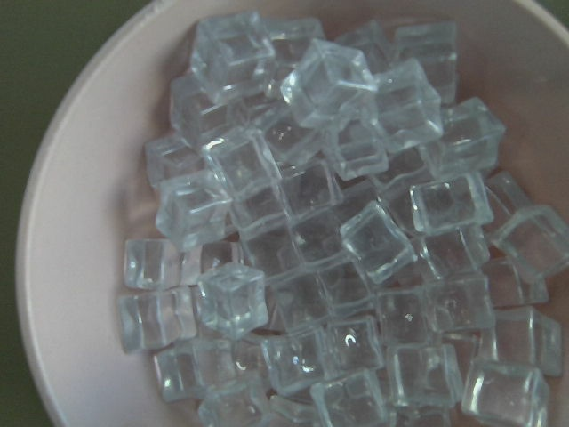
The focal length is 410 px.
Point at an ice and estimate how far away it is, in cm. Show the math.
Position in the image: (326, 89)
Edge pixels: (301, 125), (355, 49)
Size in the image = sqrt((355 - 301)**2 + (125 - 49)**2) = 93 px
Real size ~ 3.3 cm
Distance = focal length * real size / size in the image = 410 * 3.3 / 93 = 14.5 cm
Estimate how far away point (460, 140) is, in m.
0.160
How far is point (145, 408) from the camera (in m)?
0.169
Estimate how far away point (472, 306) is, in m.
0.167
